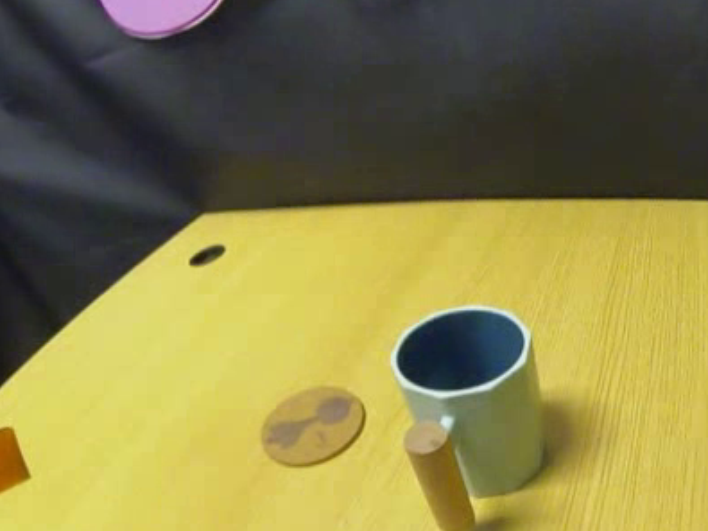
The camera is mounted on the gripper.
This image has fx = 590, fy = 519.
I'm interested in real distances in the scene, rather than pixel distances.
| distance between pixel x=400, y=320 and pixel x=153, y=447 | 0.25 metres |
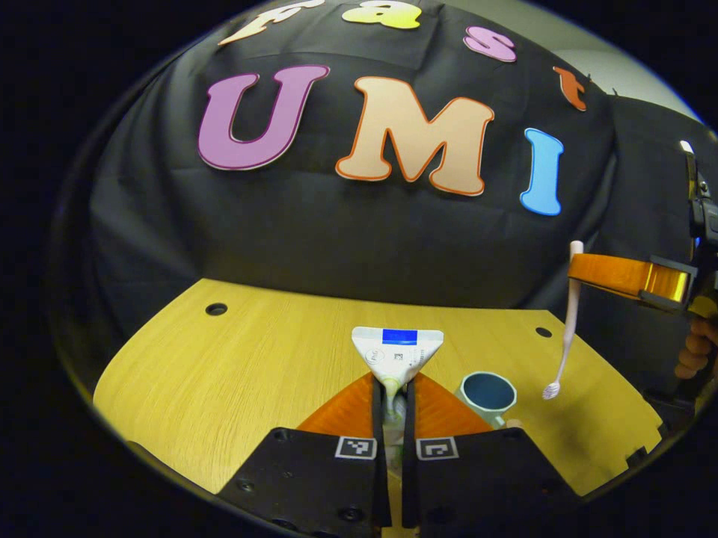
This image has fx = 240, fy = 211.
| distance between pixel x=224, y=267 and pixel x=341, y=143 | 0.43 metres |
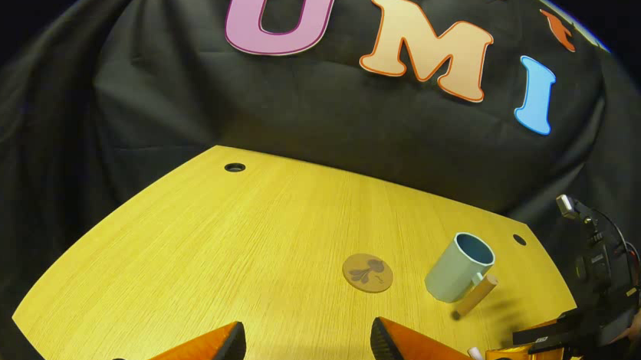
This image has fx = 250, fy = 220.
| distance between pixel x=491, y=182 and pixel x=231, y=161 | 0.77 metres |
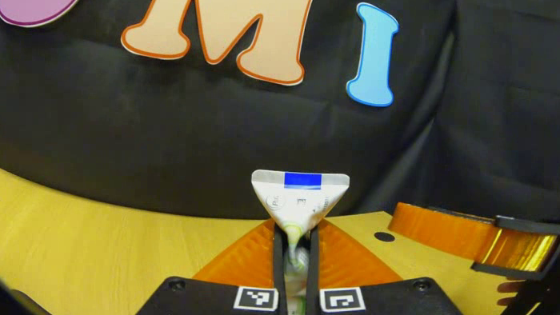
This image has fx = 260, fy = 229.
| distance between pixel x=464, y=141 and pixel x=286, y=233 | 0.81 metres |
